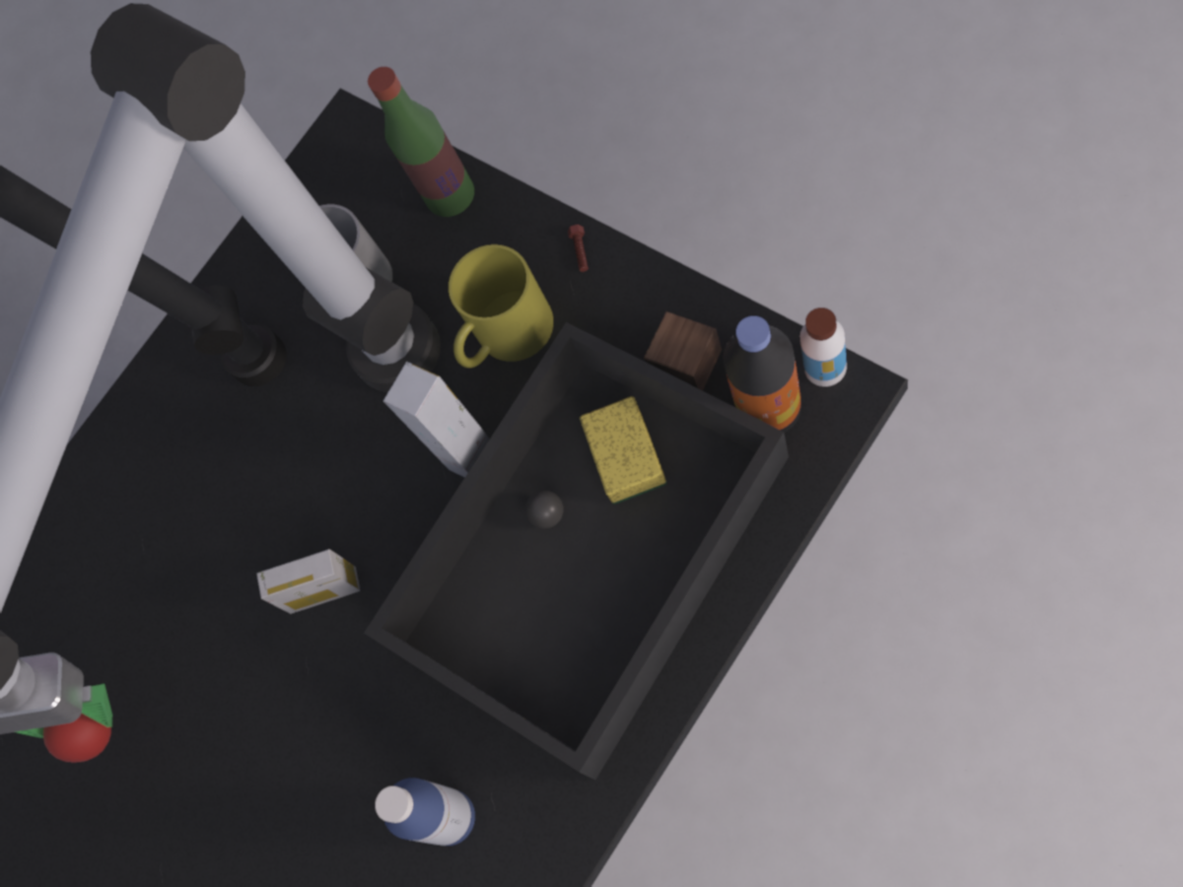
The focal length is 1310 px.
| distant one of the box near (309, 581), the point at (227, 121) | The box near (309, 581) |
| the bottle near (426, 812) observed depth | 1.18 meters |
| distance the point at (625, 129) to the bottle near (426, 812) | 1.51 meters |
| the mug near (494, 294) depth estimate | 1.47 meters |
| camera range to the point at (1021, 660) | 1.92 meters |
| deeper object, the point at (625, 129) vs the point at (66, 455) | The point at (625, 129) |
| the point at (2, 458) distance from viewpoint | 1.03 meters |
